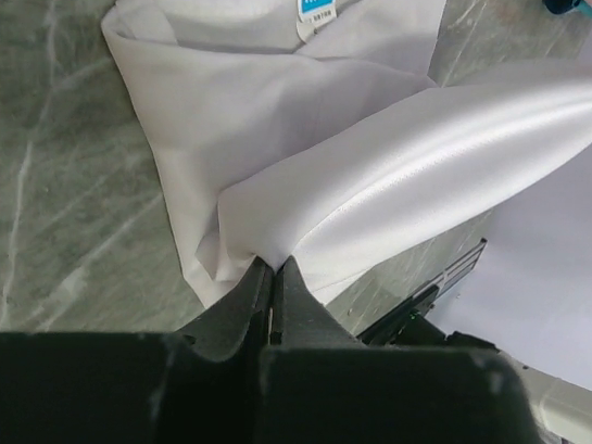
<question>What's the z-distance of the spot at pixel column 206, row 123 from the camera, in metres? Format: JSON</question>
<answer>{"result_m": 0.188}</answer>
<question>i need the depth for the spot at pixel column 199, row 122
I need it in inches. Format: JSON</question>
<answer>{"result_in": 7.3}</answer>
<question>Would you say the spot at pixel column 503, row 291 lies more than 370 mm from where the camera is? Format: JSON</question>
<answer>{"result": true}</answer>
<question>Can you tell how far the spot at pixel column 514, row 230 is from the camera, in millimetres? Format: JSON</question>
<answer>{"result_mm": 782}</answer>
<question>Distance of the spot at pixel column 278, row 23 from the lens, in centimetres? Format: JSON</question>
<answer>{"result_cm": 20.2}</answer>
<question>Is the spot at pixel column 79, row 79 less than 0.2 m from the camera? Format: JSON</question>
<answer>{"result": true}</answer>
